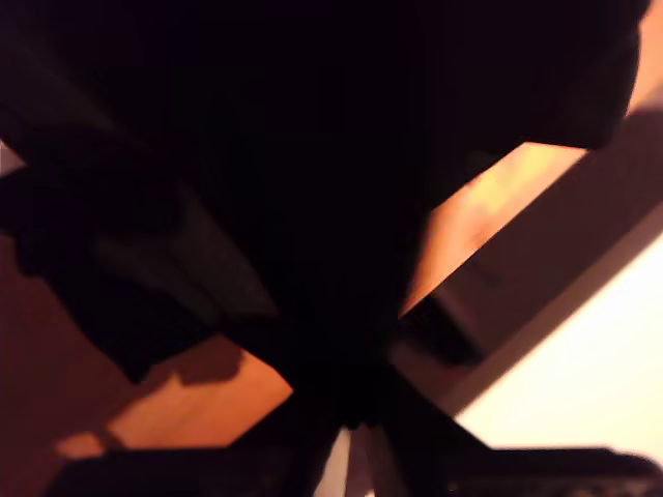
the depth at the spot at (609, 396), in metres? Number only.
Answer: 0.315
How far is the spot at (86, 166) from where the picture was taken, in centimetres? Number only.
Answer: 17.3
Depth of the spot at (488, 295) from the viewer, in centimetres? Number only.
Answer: 27.0
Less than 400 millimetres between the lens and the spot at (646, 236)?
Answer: yes
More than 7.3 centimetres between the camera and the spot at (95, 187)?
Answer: yes
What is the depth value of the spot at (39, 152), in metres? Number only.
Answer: 0.171
